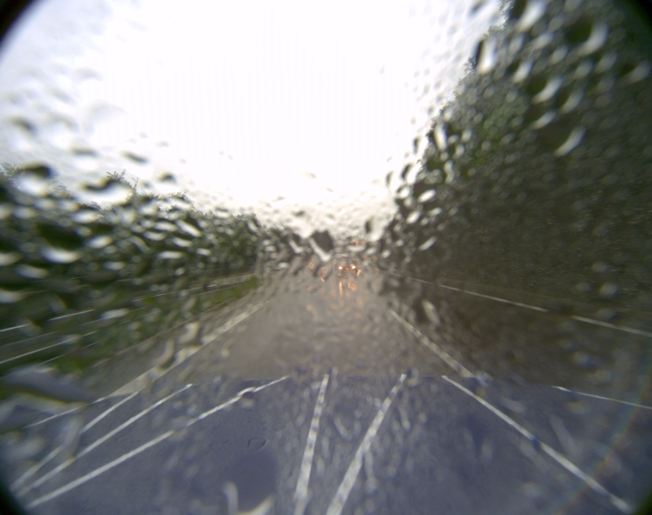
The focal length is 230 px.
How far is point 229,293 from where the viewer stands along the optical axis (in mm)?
10230

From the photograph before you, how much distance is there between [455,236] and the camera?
47.8ft

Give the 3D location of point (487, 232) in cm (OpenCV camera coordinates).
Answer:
(804, -136, 1150)

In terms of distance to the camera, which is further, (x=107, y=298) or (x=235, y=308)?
(x=107, y=298)

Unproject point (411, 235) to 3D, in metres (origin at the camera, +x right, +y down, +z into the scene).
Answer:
(8.82, -2.49, 23.86)

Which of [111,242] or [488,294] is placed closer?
[488,294]

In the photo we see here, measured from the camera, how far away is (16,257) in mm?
11909

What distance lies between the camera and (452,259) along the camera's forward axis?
1420 centimetres

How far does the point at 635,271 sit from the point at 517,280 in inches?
132

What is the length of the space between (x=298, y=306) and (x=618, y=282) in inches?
347

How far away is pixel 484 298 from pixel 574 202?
4.13 m

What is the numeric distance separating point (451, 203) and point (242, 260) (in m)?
30.2

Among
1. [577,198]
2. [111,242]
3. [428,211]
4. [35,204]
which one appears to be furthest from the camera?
[428,211]

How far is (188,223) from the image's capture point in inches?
1390

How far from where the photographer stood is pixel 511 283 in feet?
29.8

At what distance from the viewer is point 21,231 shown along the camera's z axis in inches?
434

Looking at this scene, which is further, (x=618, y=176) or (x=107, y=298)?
(x=107, y=298)

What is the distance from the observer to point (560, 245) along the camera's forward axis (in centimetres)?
753

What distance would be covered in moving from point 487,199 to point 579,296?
7270 mm

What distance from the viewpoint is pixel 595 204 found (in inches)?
268

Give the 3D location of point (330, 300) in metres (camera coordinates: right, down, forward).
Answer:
(0.12, 1.59, 9.13)

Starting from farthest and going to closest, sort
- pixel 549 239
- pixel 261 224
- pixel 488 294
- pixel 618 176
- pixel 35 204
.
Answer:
pixel 261 224 > pixel 35 204 > pixel 488 294 > pixel 549 239 > pixel 618 176

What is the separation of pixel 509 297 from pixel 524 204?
13.1 ft
